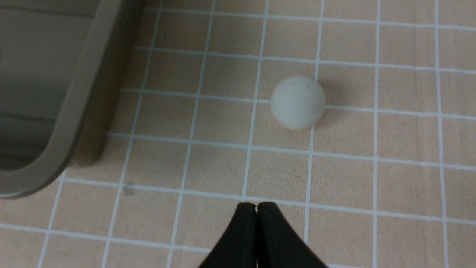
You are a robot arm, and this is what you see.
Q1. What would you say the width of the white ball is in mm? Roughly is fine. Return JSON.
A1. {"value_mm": 38}

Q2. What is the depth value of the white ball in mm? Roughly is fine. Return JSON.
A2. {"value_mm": 236}

